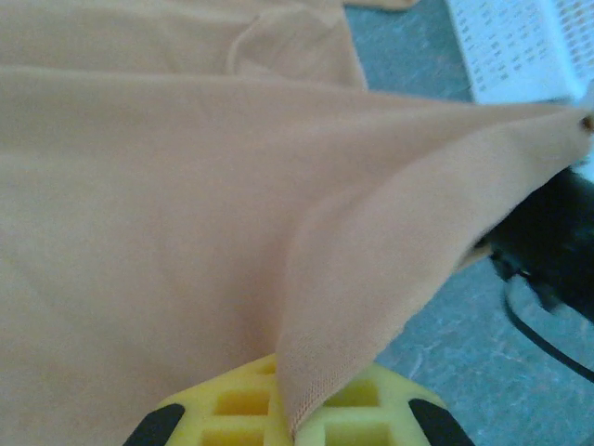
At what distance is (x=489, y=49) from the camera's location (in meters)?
0.355

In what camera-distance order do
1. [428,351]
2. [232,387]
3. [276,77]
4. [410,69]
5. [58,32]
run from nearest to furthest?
[232,387]
[58,32]
[276,77]
[428,351]
[410,69]

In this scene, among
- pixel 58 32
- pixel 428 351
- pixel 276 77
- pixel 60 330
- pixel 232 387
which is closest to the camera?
pixel 232 387

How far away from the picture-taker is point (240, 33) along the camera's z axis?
0.934 ft

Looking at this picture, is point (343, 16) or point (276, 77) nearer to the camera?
point (276, 77)

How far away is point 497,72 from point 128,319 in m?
0.387

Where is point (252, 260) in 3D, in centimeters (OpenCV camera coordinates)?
(-2.8, 2.6, 25.6)

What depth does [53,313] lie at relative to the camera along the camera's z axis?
0.207 m

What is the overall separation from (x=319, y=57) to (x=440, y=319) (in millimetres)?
260

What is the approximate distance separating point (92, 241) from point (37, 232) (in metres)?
0.029

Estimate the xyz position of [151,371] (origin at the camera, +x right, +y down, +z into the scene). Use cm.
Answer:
(-8.6, 9.0, 22.3)

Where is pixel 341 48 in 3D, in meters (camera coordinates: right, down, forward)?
(0.044, -0.157, 0.326)

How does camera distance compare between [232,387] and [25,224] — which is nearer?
[232,387]

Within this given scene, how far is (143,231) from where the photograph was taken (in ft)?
0.769

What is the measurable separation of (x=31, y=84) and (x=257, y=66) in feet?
0.500

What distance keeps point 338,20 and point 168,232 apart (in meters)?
0.244

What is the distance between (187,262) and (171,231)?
0.023 metres

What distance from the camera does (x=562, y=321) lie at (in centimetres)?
42.0

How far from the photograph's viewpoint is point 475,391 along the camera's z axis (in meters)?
0.347

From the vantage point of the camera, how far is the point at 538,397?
0.386 m

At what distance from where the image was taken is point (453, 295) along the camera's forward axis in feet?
1.145

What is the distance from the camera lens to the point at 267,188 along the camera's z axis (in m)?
0.266
